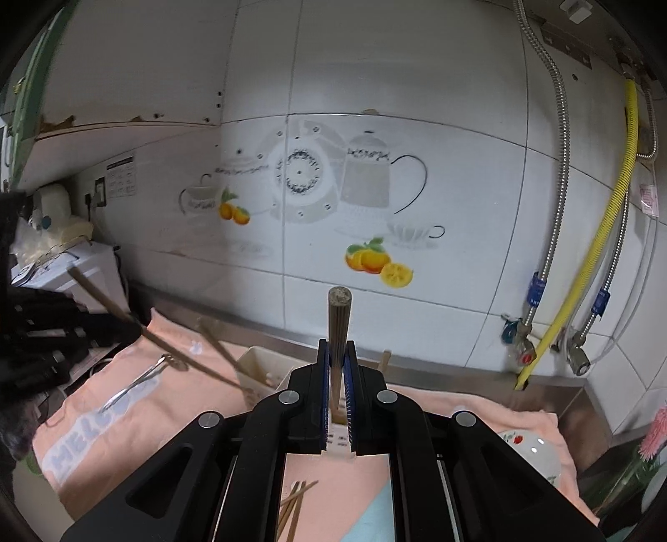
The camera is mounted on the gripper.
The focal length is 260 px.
Does pixel x=514, y=305 or pixel x=515, y=114 sit farther from the camera? -> Pixel x=514, y=305 lies farther out.
what is distance between pixel x=451, y=195 and pixel x=290, y=232 -> 0.238 meters
I'm trying to figure out how much farther back pixel x=290, y=232 is than pixel x=451, y=195. Any idea? -> It's 0.088 meters deeper.
Check whether the distance from the camera to pixel x=495, y=106 is below 0.5 meters. (Y/N) -> Y
How far away does pixel x=268, y=151 sit from the point where this was shot? -> Looks like 0.335 meters.
Compute the depth of pixel x=325, y=377 in camera coordinates. -> I'd say 0.093 meters.
Length of the straight line joining pixel x=325, y=377 and pixel x=514, y=305? -> The distance is about 0.363 meters.
